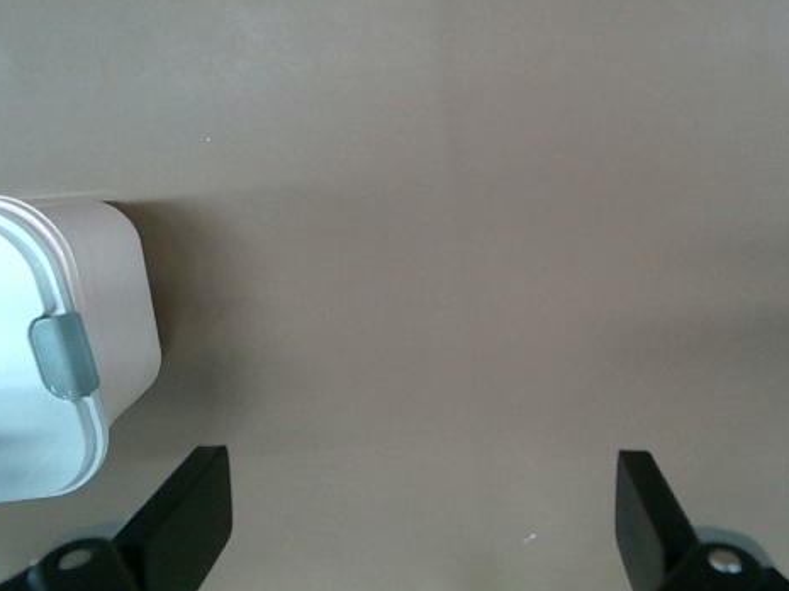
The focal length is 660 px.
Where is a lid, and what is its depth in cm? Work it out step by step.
Position in the image: (16, 413)
Endpoints: (16, 202), (16, 500)
Span in pixels = 500 - 202 = 298 px
Physical span ~ 23.1 cm
Distance from the camera = focal length * physical span / span in pixels = 660 * 23.1 / 298 = 51.2 cm
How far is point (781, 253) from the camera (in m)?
0.580
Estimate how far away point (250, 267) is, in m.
0.622
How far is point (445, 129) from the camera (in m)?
0.584
